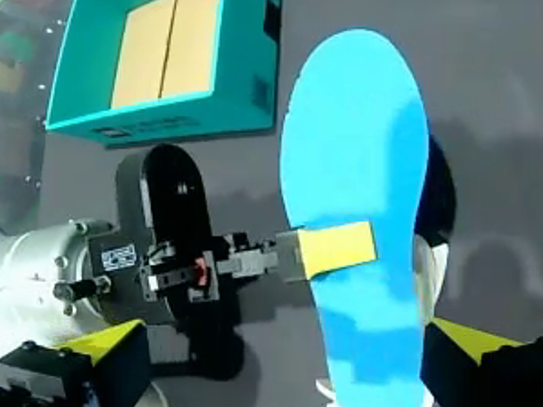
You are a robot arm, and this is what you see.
How far into the scene is the point at (513,358), counting from the camera?
7.2 centimeters
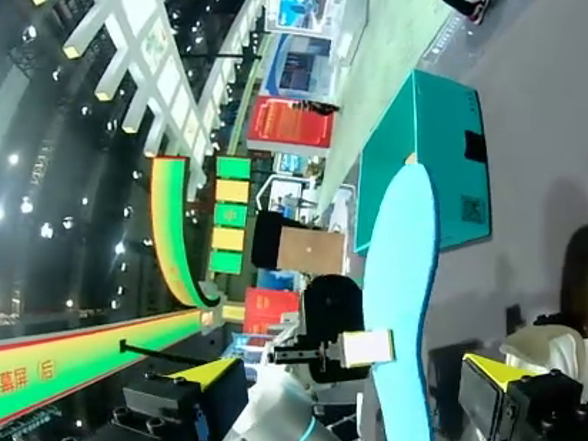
How far into the scene is the point at (279,82), counting from the camera?
764.6 centimeters
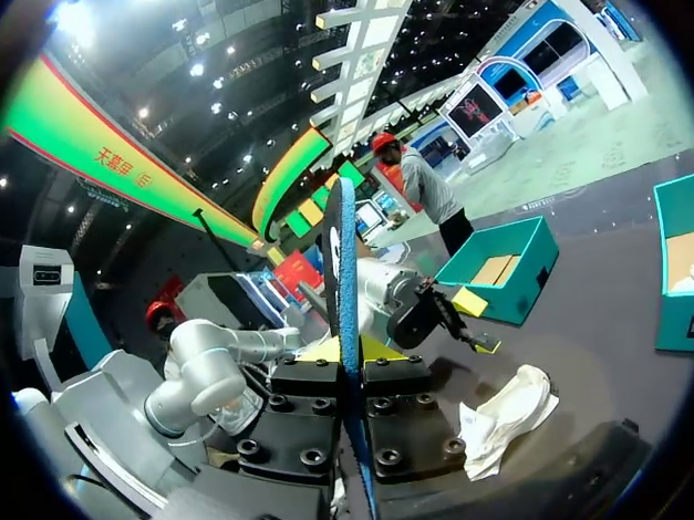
How far into the scene is the point at (169,211), counting from the camera?
508.6 centimeters
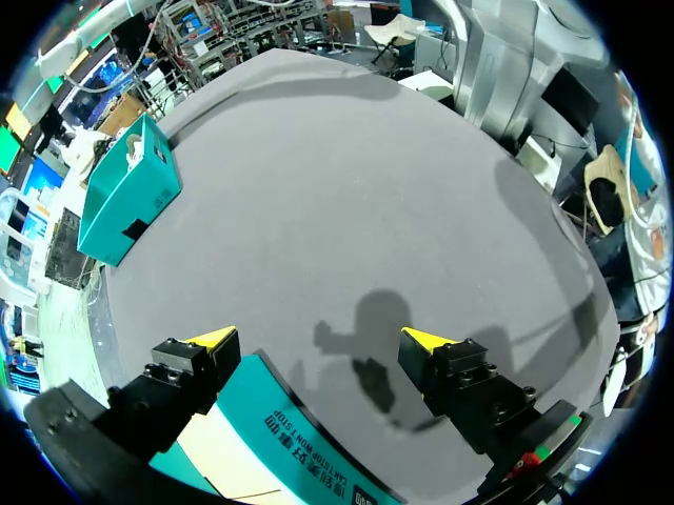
How far into the scene is the point at (356,190), counting from the camera?
35.0 centimeters
